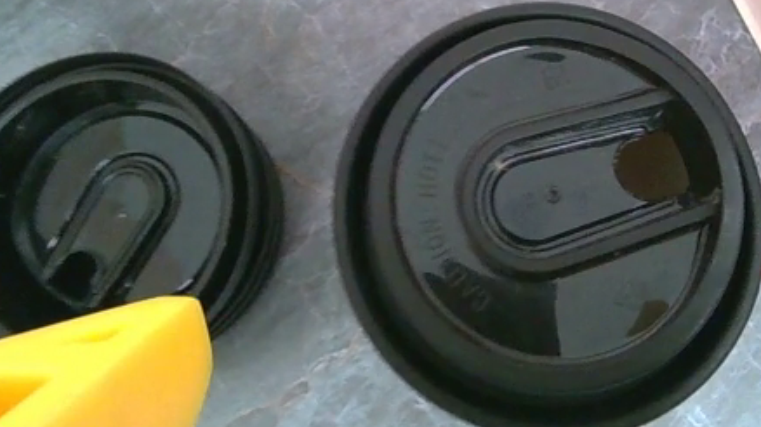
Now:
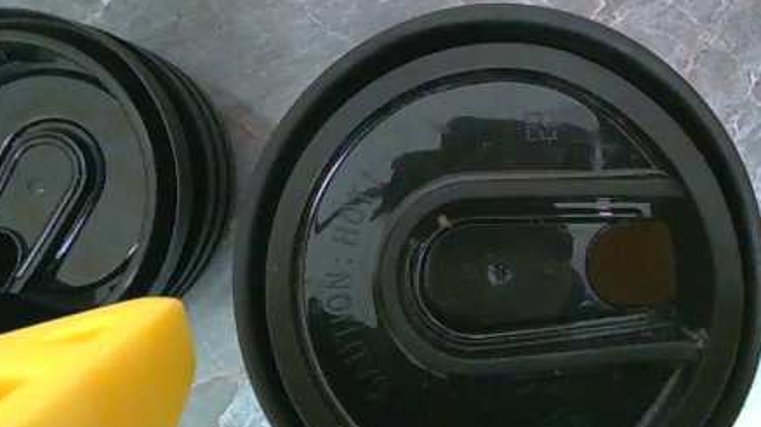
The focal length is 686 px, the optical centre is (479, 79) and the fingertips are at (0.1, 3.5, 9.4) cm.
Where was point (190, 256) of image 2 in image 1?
[250, 275]
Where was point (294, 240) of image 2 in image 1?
[389, 186]
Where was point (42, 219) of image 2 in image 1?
[122, 240]
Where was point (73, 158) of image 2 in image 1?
[153, 186]
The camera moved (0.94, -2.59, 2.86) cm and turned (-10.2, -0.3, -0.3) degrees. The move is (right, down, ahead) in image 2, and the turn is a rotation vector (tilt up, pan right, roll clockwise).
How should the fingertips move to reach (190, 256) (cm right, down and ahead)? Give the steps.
Same point in image 1: (250, 275)
Lens distortion: small
Without the rotation = (250, 275) rotated by (10.2, 0.3, 0.3) degrees = (261, 147)
Shift in y = 147 - 256 = -109 px
Pixels from centre = 147 - 79 = 68 px
Depth = (focal length × move down - pixels from centre × move ahead) / shift = (686 × (-2.59) - 68 × 2.86) / (-109) = (-1776.74 - 194.48) / (-109) = -1971.22 / (-109) = 18.1 cm
Right of the camera = (x - centre x) × depth / focal length = (190 - 479) × 18.1 / 686 = -7.6 cm
Down from the camera = (y - centre y) × depth / focal length = (256 - 79) × 18.1 / 686 = 4.7 cm
From the fingertips = (right, down, depth) - fingertips = (-7.6, 4.7, 18.1) - (0.1, 3.5, 9.4) = (-7.7, 1.2, 8.7) cm
Would closing now pinch that exact spot? no
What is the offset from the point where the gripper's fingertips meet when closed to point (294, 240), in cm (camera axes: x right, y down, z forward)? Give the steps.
Same point in image 1: (389, 186)
Lens distortion: small
Without the rotation = (389, 186) rotated by (10.2, 0.3, 0.3) degrees = (393, 63)
Shift in y = 63 - 240 = -177 px
Pixels from centre = 63 - 79 = -16 px
Depth = (focal length × move down - pixels from centre × move ahead) / shift = (686 × (-2.59) - (-16) × 2.86) / (-177) = (-1776.74 - (-45.76)) / (-177) = -1730.98 / (-177) = 9.8 cm
Right of the camera = (x - centre x) × depth / focal length = (294 - 479) × 9.8 / 686 = -2.6 cm
Down from the camera = (y - centre y) × depth / focal length = (240 - 79) × 9.8 / 686 = 2.3 cm
From the fingertips = (right, down, depth) - fingertips = (-2.6, 2.3, 9.8) - (0.1, 3.5, 9.4) = (-2.7, -1.2, 0.4) cm
Would closing now pinch that exact spot? maybe
